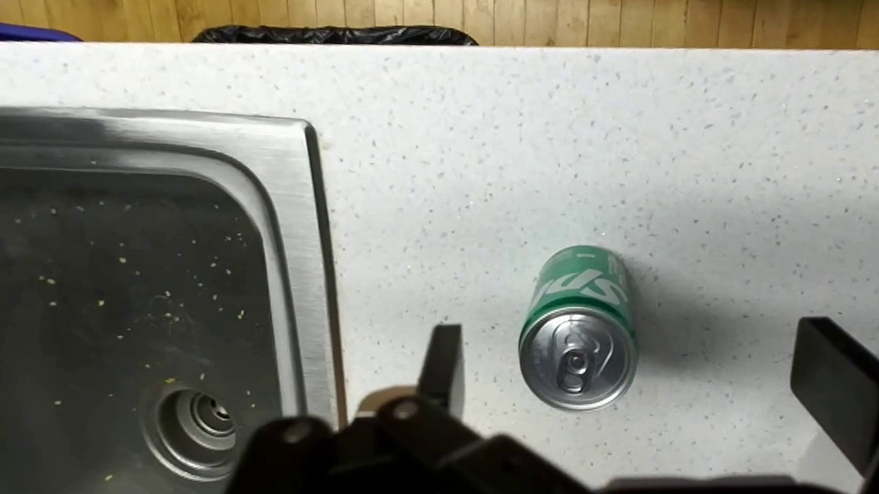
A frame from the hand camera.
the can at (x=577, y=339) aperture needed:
5 centimeters
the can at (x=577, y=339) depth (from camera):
29 centimeters
